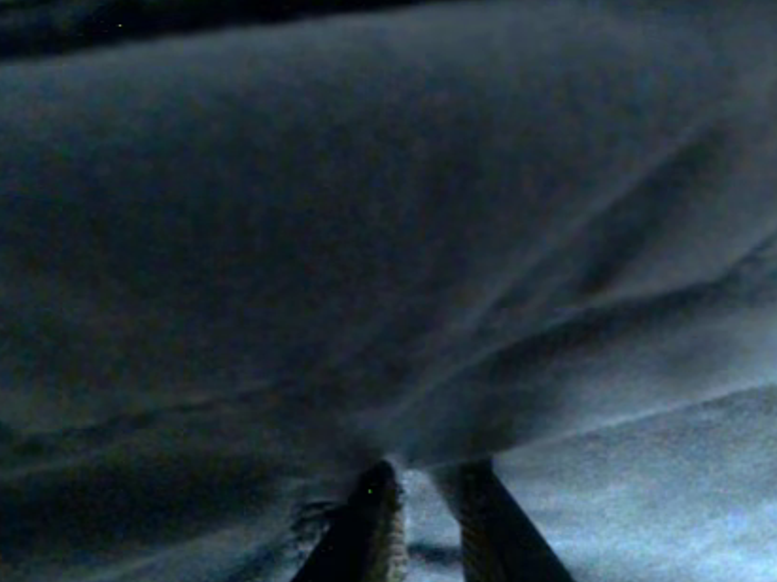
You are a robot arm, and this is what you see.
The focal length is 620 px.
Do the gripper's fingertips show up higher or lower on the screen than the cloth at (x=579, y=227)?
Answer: In the photo, the gripper's fingertips appear lower than the cloth at (x=579, y=227).
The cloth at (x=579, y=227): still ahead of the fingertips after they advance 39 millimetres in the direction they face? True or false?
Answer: False
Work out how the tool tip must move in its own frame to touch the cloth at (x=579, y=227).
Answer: Move 25 millimetres right, 38 millimetres up and 21 millimetres forward.
